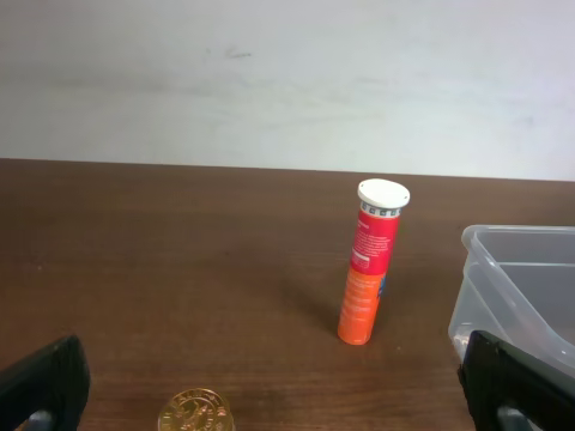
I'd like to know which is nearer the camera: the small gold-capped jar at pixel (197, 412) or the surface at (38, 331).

small gold-capped jar at pixel (197, 412)

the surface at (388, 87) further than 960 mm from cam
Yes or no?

no

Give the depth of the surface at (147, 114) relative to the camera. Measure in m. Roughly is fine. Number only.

0.58

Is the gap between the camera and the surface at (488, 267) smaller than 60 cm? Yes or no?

yes

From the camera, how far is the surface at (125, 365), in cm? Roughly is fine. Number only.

29

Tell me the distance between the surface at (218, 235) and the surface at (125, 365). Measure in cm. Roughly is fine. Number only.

19

